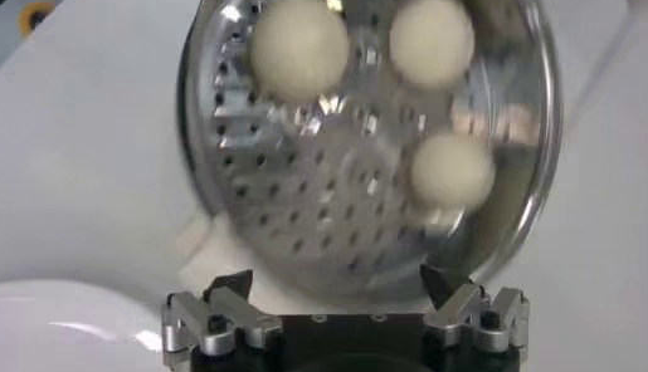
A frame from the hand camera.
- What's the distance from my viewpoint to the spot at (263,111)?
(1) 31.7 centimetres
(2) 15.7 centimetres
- (1) 31.7 centimetres
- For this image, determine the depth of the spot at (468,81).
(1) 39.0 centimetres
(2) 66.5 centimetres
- (1) 39.0 centimetres
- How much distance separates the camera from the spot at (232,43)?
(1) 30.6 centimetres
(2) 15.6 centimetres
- (1) 30.6 centimetres
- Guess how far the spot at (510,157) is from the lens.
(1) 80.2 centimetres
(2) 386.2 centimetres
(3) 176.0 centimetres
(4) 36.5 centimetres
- (4) 36.5 centimetres
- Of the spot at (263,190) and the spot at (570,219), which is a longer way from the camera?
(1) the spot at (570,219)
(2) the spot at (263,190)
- (1) the spot at (570,219)
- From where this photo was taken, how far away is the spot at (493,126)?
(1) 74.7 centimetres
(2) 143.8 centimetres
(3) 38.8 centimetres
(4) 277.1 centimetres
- (3) 38.8 centimetres
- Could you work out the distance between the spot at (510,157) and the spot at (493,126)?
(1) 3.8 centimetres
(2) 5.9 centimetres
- (1) 3.8 centimetres
